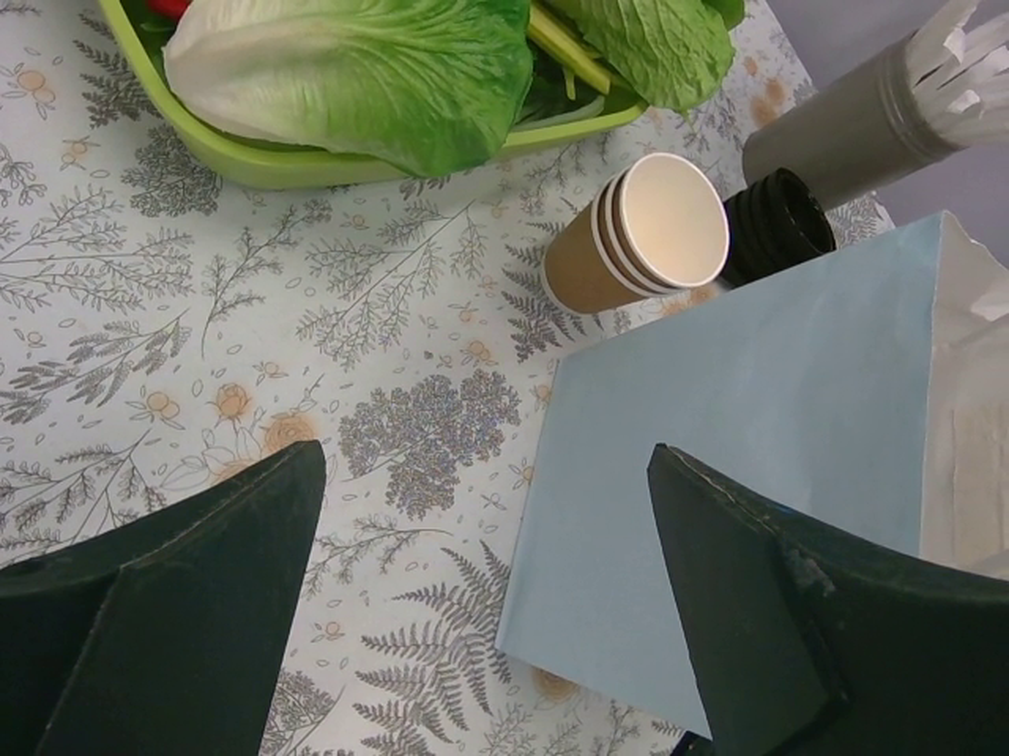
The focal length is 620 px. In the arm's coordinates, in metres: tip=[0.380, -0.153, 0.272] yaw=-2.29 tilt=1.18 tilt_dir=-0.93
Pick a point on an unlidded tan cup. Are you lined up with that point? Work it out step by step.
Unlidded tan cup: pixel (667, 227)
Where the gripper would land if lowered straight down: (301, 506)
Gap right in the image ≈ 0.183 m
Gap up in the image ≈ 0.169 m
Image right, in the arm's axes = (cos(yaw), sin(yaw)) = (cos(-2.29), sin(-2.29)) = (-0.659, -0.752)
Image up, in the arm's axes = (-sin(yaw), cos(yaw)) = (0.752, -0.659)
Move = gap right × image right + gap up × image up = 0.183 × (-0.659, -0.752) + 0.169 × (0.752, -0.659) = (0.006, -0.249) m
Goal = tip + move = (0.380, -0.153) + (0.006, -0.249) = (0.386, -0.402) m
Length of the move = √(0.006² + (-0.249)²) = 0.249 m
Lined up (within 0.02 m)? 0.249 ≥ 0.02, so no
